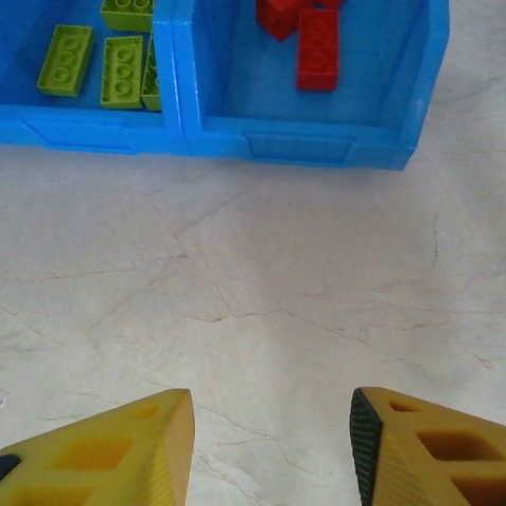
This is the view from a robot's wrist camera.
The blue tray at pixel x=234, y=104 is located 0.294 m from the end effector's fingertips.
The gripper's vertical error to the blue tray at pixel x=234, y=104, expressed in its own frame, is 0.033 m up.
